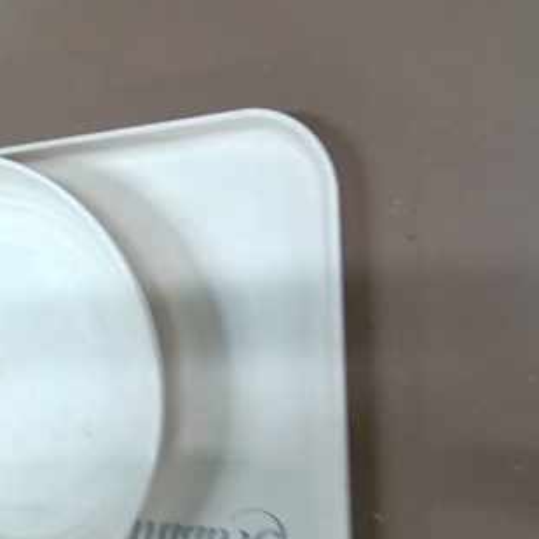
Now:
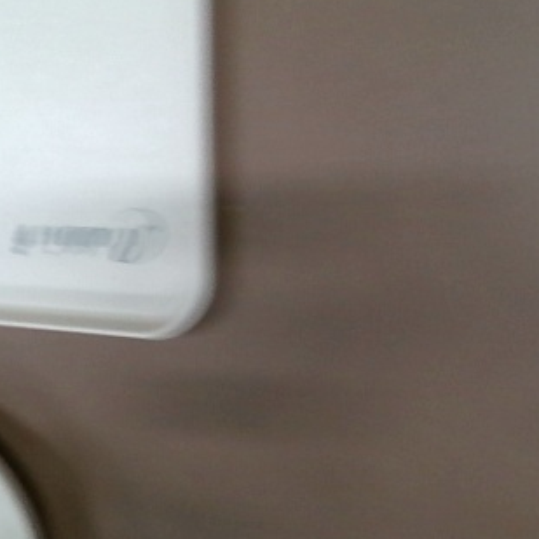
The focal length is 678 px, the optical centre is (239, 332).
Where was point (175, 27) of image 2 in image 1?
[306, 310]
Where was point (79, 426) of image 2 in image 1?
out of view
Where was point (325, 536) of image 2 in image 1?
out of view
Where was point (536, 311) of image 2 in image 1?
out of view
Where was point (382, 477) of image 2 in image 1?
out of view
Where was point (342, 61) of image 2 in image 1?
[518, 355]
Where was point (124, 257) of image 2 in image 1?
out of view
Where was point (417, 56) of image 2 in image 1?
out of view
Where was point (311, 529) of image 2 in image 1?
out of view
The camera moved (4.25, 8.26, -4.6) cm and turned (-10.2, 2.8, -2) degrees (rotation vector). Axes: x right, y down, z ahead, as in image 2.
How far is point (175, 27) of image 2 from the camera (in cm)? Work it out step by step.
Same point in image 1: (306, 310)
Lens distortion: small
With the camera's turn undone = (306, 310) rotated by (10.2, -2.8, 2) degrees = (277, 189)
Parallax in y = 189 - 27 = 162 px
Pixels from centre = 189 - 332 = -143 px
Depth = (focal length · move down - pixels from centre · move ahead) / parallax = (678 · 8.26 - (-143) · (-4.6)) / 162 = (5600.28 - 657.8) / 162 = 4942.48 / 162 = 30.5 cm
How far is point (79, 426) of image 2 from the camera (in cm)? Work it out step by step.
Same point in image 1: out of view, so can't triangulate
Depth by eye ≈ 37.6 cm
